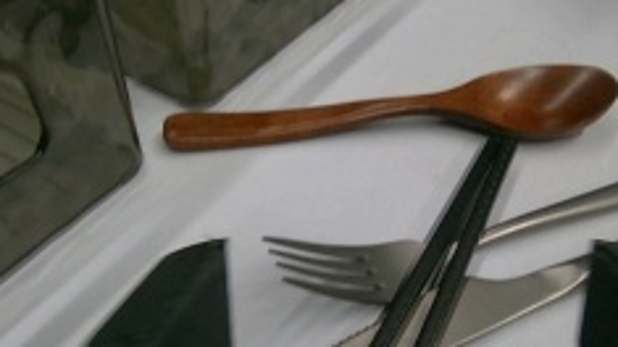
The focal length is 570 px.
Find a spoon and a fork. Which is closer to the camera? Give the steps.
Spoon: at (529, 103), depth ≈ 22.9 cm
Fork: at (356, 274), depth ≈ 18.2 cm
Depths: 18.2 < 22.9
Closer to the camera: fork
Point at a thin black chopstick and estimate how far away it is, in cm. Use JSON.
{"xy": [437, 322], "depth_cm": 17.5}
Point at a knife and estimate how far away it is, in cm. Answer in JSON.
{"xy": [498, 300], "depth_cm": 18.3}
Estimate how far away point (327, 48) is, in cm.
26.9
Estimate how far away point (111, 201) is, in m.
0.200
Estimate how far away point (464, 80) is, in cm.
26.2
